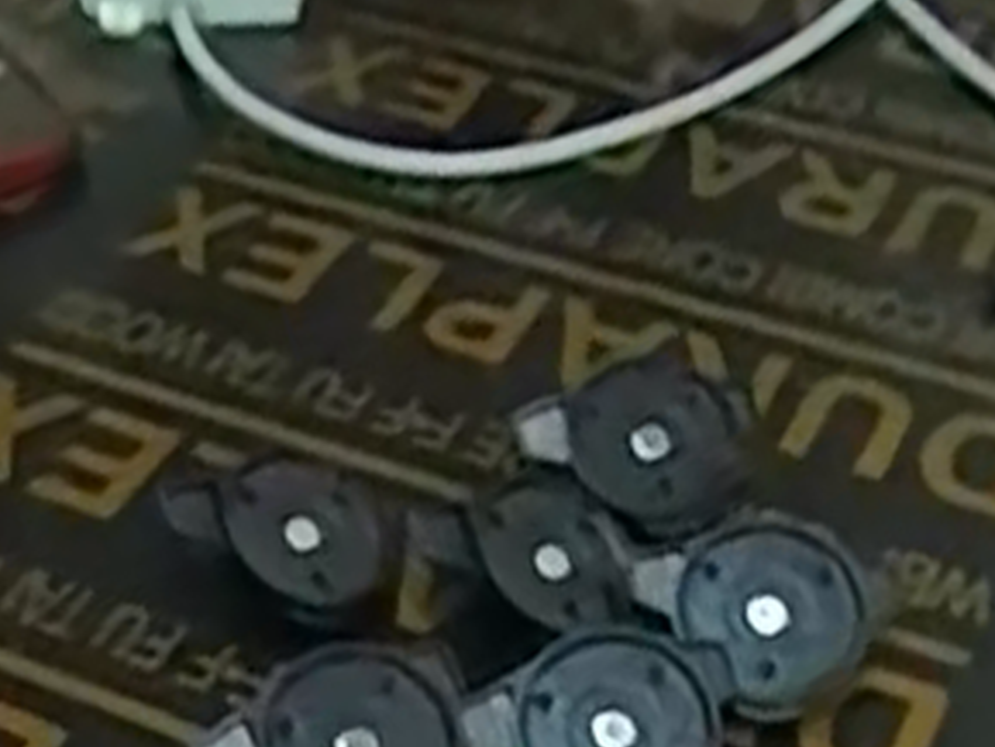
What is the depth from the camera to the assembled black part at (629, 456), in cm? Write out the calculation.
Edge pixels: (530, 402), (716, 517)
Physical size parallel to the image plane ~ 5.5 cm
Size in pixels = sqrt((716 - 530)**2 + (517 - 402)**2) = 219 px
Focal length ~ 2060 px
Depth = focal length * physical size / size in pixels = 2060 * 5.5 / 219 = 51.7 cm
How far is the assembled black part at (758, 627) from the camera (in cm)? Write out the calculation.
Edge pixels: (702, 534), (842, 685)
Physical size parallel to the image plane ~ 4.7 cm
Size in pixels = sqrt((842 - 702)**2 + (685 - 534)**2) = 206 px
Depth = focal length * physical size / size in pixels = 2060 * 4.7 / 206 = 47.0 cm
